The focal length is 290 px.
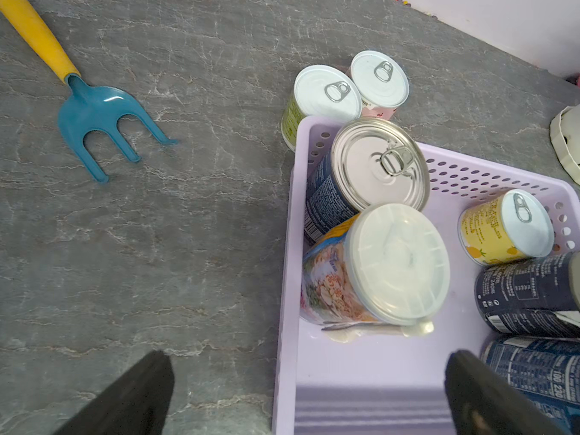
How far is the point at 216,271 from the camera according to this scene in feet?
0.902

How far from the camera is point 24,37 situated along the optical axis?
0.277 metres

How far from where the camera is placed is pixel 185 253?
272mm

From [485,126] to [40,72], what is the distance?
0.574 metres

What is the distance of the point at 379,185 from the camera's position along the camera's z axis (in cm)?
21.0

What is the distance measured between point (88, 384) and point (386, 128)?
0.957ft

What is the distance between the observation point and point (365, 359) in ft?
0.934

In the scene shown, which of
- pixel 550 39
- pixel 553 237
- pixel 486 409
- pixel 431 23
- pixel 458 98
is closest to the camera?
pixel 486 409

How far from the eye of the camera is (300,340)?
274mm

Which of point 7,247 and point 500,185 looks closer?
point 7,247

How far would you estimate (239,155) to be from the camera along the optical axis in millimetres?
314

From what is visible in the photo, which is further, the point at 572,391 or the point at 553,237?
the point at 553,237

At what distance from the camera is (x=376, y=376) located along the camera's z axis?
0.928 ft

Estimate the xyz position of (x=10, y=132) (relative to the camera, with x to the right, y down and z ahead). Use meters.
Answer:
(-0.247, -0.071, 0.265)

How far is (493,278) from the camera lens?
0.320 meters

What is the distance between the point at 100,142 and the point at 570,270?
447 millimetres

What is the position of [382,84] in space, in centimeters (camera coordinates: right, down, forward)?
(10.7, -14.3, 31.9)

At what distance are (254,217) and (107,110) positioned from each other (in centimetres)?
17.2

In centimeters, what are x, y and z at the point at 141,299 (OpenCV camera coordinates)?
(-12.5, 6.4, 25.3)

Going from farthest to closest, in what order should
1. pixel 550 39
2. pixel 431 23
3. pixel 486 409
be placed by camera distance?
pixel 550 39
pixel 431 23
pixel 486 409

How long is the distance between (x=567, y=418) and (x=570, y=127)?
0.447 meters

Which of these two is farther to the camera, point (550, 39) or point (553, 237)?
point (550, 39)

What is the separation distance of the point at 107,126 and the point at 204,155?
0.091 meters
